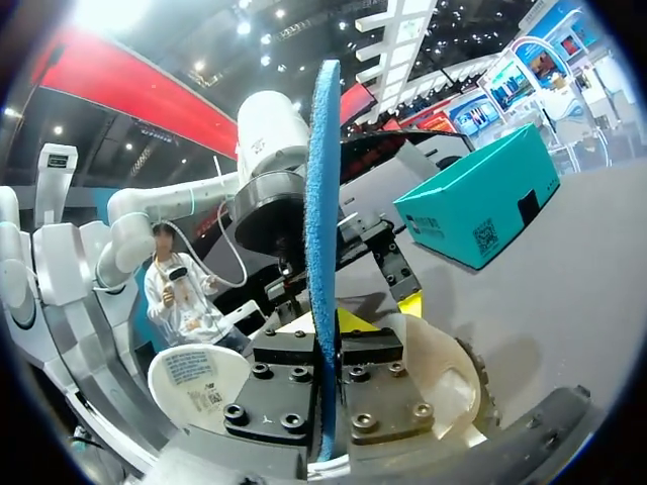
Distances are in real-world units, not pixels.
What's the straight distance from the spot at (276,114) over to the spot at (170,152)?
about 6.170 m
Tell me how far into the scene the spot at (287,74) sits, measured from the camera.
about 4.608 m
How much distance lies between the spot at (503,187) and the spot at (445,167), point to point?
about 2.493 m
